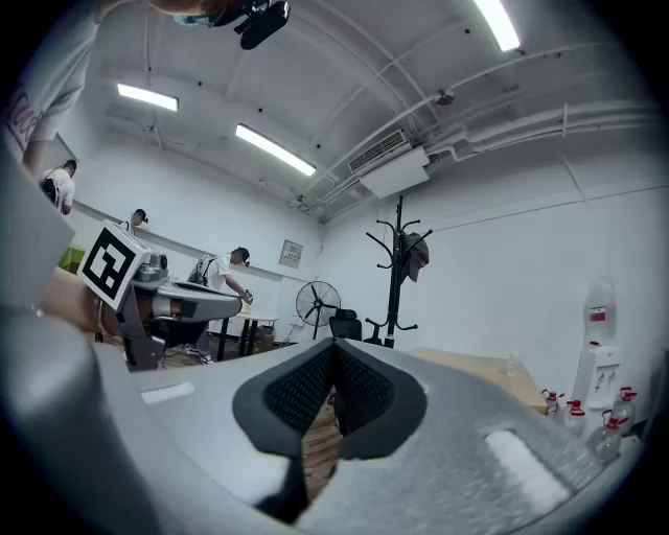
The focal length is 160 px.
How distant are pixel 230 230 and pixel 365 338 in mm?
2850

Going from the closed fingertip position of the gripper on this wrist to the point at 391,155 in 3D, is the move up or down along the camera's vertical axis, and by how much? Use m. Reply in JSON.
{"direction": "up", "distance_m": 1.341}

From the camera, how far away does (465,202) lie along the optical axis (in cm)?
145.8

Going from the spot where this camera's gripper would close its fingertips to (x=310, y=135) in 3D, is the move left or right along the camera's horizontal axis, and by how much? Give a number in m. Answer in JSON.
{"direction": "left", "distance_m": 0.355}

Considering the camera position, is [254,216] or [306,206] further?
[306,206]

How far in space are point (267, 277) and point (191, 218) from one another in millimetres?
1720

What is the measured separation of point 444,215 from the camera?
5.380ft

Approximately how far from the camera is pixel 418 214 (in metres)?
1.928

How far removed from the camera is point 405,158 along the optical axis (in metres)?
1.552

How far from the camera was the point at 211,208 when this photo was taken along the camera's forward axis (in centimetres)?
228.4

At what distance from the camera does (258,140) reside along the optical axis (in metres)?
1.557

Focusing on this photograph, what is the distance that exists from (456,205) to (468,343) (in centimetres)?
151.5

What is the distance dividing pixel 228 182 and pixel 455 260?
3778 mm

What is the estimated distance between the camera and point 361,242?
2.655 metres

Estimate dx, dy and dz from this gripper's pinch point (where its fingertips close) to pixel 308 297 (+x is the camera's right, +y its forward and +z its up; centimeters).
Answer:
(-44.2, 249.9, -53.3)

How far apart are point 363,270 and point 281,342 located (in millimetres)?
2165

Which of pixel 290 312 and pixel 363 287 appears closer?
pixel 363 287

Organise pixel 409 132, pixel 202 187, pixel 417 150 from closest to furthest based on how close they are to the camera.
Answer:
pixel 417 150 < pixel 409 132 < pixel 202 187

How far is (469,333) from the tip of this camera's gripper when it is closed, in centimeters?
176.2

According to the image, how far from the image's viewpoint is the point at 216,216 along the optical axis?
92.23 inches

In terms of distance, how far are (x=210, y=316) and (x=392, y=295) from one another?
75.3 centimetres

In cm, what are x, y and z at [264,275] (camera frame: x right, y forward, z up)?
(-134.4, 285.1, -24.2)

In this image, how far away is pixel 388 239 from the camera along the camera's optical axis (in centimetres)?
224.6

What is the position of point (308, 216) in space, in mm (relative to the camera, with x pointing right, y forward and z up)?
(-607, 3494, 1050)

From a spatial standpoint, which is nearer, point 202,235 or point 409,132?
point 409,132

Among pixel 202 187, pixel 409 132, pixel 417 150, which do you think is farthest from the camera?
pixel 202 187

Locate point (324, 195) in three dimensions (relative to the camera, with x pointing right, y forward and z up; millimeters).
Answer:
(-202, 2797, 1244)
